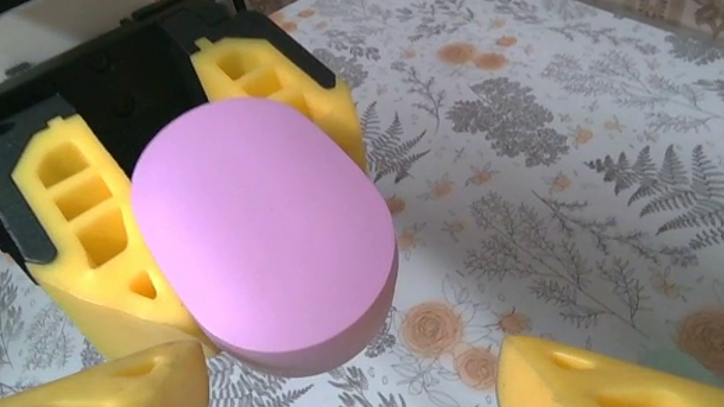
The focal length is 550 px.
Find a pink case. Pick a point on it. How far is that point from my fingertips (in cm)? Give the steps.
Where the fingertips would meet: at (352, 364), depth ≈ 9.3 cm
Pink case: at (268, 230), depth ≈ 9.5 cm
Ahead = object depth − fingertip depth = 9.5 − 9.3 = 0.2 cm
Right of the fingertips ≈ -1.5 cm
Down from the fingertips ≈ -2.3 cm
Total distance = √(ahead² + right² + down²) = √(0.2² + (-1.5)² + (-2.3)²) = 2.8 cm
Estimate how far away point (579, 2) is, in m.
0.616
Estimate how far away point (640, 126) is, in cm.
46.3
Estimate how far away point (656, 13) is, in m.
0.593
